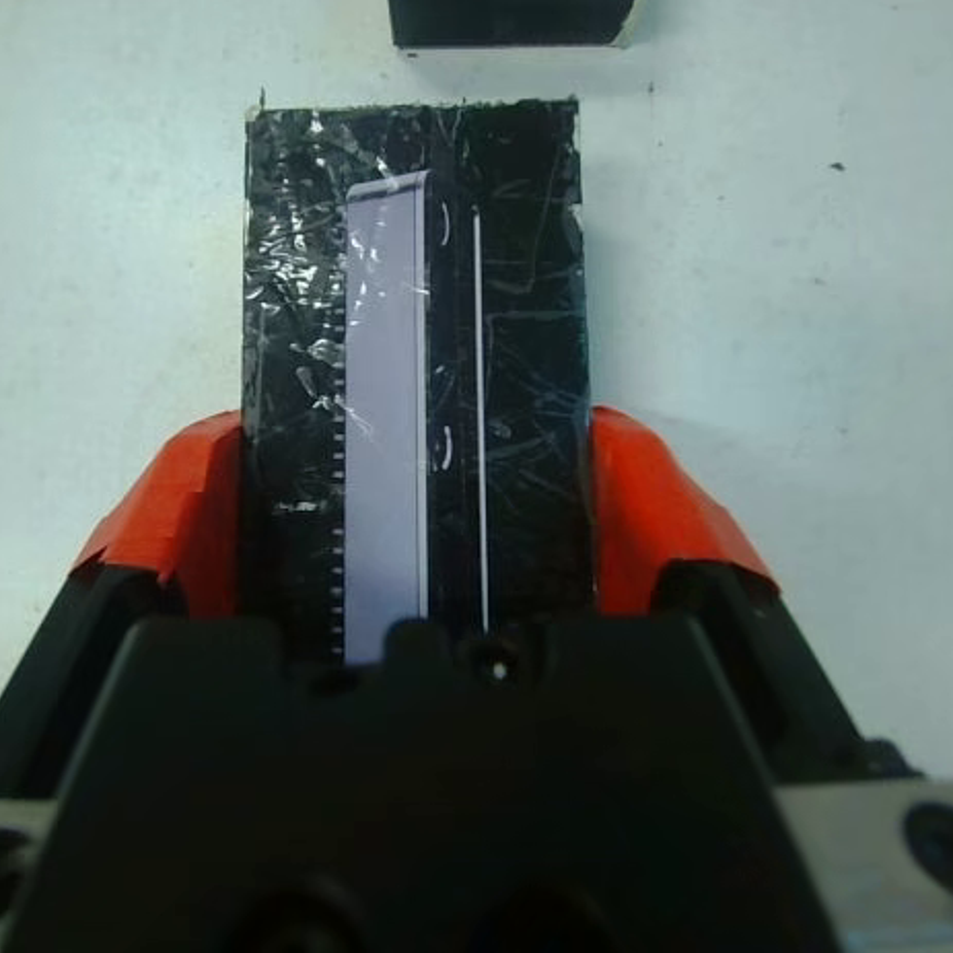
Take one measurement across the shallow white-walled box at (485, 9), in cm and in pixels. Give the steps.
Actual span ~ 5.2 cm
Endpoints: (390, 9), (637, 9)
Apparent span = 637 - 390 = 247 px
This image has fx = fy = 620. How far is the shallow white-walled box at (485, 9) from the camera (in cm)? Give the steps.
Distance = focal length * actual span / apparent span = 620 * 5.2 / 247 = 13.1 cm
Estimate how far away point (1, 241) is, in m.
0.159
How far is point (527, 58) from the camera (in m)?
0.142
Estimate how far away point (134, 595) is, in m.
0.079
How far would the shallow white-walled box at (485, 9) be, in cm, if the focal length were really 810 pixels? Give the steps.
Distance = focal length * actual span / apparent span = 810 * 5.2 / 247 = 17.1 cm
